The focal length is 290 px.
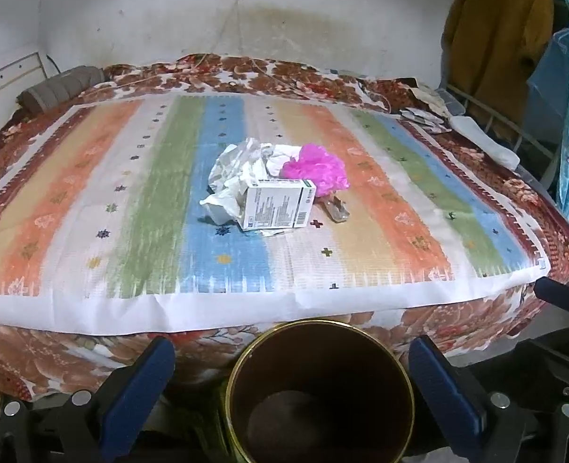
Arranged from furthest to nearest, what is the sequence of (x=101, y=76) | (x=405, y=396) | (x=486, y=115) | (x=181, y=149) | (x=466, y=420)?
1. (x=486, y=115)
2. (x=101, y=76)
3. (x=181, y=149)
4. (x=405, y=396)
5. (x=466, y=420)

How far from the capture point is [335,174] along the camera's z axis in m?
0.474

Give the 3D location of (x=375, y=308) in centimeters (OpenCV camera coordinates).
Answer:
(13.7, 11.4, 40.8)

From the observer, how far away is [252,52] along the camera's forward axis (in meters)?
1.189

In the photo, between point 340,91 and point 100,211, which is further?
point 340,91

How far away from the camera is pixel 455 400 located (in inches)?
2.60

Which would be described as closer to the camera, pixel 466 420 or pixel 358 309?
pixel 466 420

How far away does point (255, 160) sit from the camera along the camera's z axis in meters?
0.471

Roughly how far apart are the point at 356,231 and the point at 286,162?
164 mm

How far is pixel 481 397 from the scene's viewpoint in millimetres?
61

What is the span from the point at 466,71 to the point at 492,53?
0.220 meters

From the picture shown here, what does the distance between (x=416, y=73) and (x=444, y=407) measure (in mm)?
1711

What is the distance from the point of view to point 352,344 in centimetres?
40.5

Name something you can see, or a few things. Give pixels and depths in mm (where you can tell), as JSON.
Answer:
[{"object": "white printed cardboard box", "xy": [280, 207], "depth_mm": 411}, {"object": "small clear wrapper", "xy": [336, 212]}, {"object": "pink crumpled plastic bag", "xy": [317, 172], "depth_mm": 464}]

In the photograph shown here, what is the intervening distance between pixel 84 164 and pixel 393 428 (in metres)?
0.772

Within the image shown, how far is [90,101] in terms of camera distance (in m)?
0.851

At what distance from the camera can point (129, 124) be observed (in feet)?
2.269

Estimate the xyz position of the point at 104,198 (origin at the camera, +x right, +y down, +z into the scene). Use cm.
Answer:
(-32.0, -6.6, 44.1)
